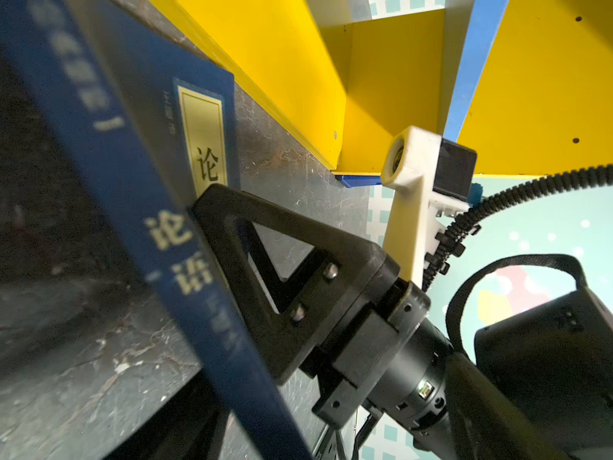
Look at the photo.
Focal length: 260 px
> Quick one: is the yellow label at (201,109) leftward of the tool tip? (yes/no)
Yes.
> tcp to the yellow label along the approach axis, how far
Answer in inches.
3.4
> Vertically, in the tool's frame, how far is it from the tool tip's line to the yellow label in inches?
3.0 up
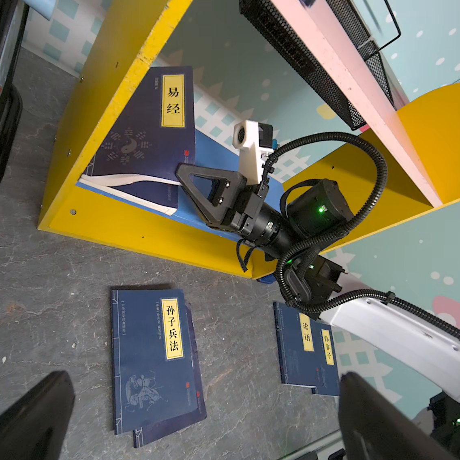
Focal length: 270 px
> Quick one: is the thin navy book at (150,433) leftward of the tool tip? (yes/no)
Yes.
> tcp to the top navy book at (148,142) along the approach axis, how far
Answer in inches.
11.2
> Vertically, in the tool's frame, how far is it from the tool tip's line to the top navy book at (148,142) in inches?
1.2 up
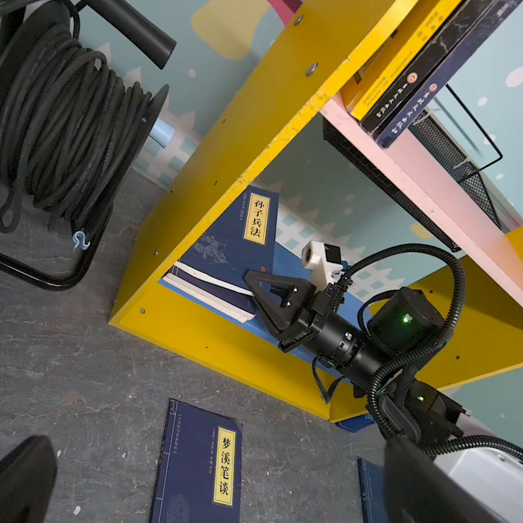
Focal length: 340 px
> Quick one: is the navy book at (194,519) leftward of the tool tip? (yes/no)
Yes.
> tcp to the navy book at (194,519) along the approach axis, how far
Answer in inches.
7.4
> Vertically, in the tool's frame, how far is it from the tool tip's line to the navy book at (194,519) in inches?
15.1 down
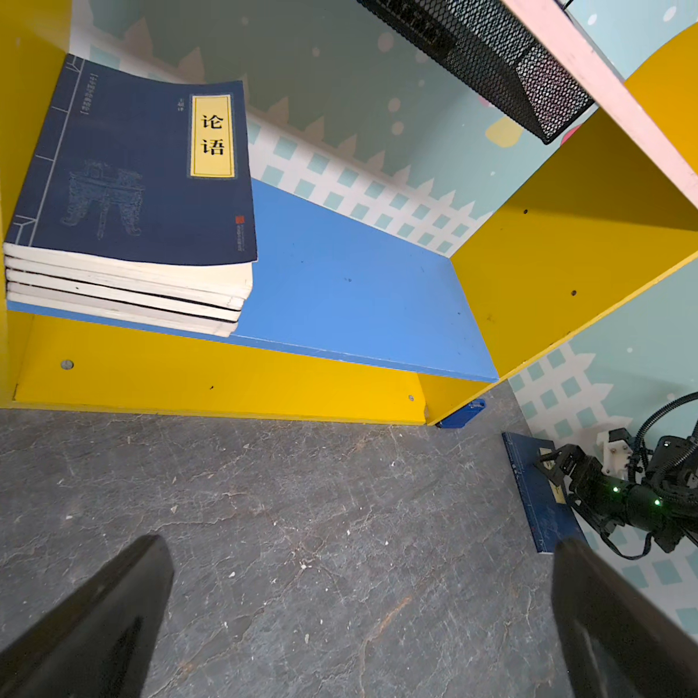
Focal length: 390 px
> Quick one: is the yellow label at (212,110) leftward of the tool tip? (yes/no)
Yes.
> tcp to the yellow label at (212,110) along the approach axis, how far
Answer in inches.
11.6
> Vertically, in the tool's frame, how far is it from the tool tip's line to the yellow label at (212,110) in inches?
3.9 up
